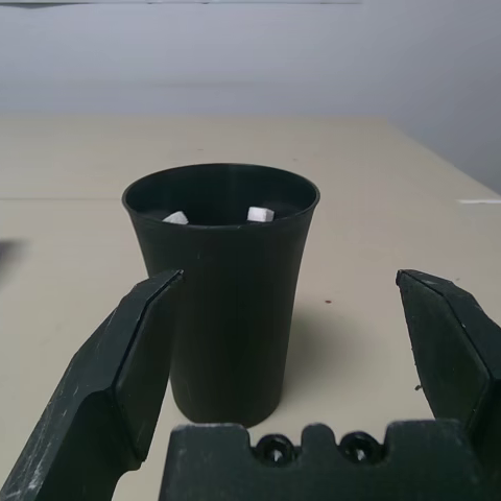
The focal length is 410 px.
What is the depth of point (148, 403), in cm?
9.3
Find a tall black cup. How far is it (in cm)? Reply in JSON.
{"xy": [240, 265], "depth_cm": 16.6}
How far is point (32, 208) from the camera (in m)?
0.494
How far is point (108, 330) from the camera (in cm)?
9.0
